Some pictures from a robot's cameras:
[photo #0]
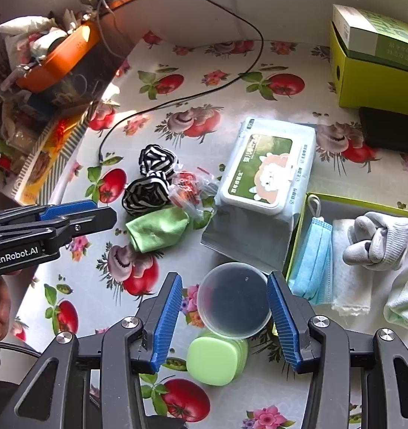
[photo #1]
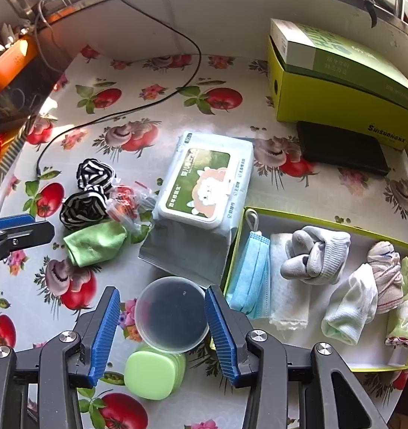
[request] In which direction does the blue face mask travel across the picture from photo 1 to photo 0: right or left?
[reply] Right.
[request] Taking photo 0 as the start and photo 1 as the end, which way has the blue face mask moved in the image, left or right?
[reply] Left.
